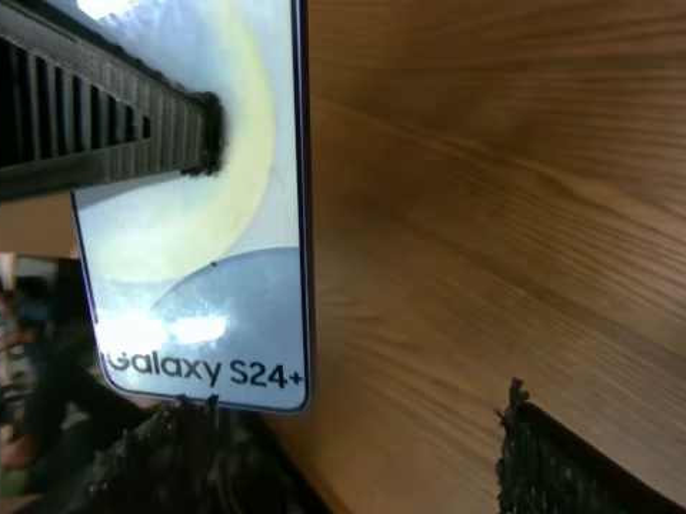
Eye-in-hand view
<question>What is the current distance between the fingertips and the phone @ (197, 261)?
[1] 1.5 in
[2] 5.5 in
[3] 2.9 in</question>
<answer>[3]</answer>
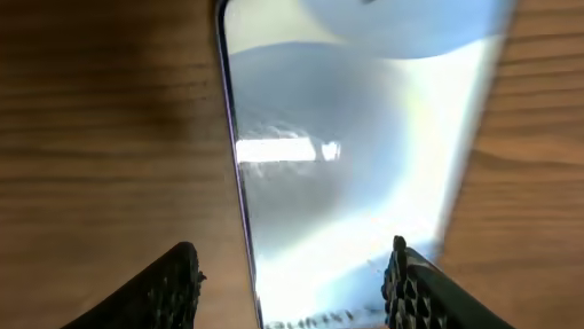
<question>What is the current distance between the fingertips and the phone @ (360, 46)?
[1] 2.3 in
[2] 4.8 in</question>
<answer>[1]</answer>
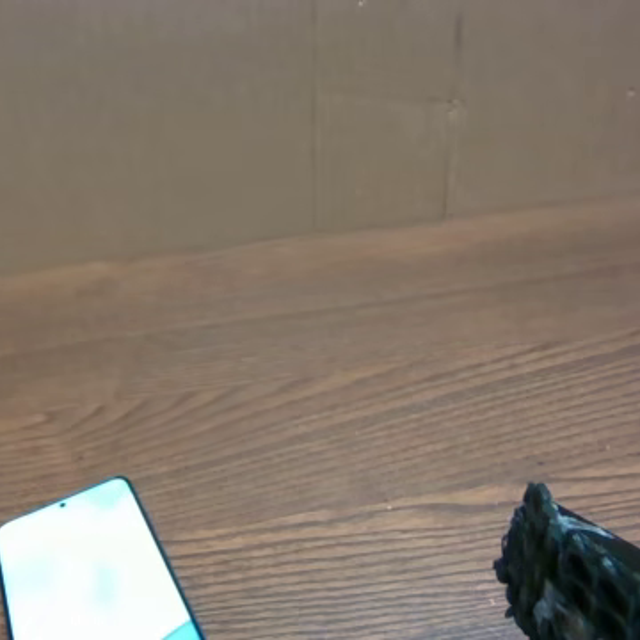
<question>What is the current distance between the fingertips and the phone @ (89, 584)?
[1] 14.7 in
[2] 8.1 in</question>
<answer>[2]</answer>
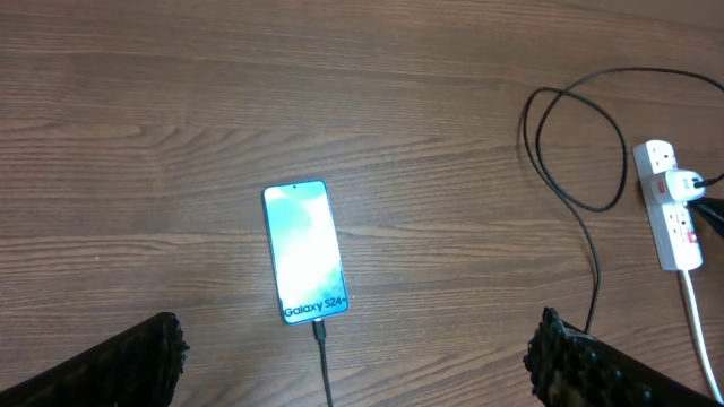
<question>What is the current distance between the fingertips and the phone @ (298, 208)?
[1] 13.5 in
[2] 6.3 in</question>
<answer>[1]</answer>
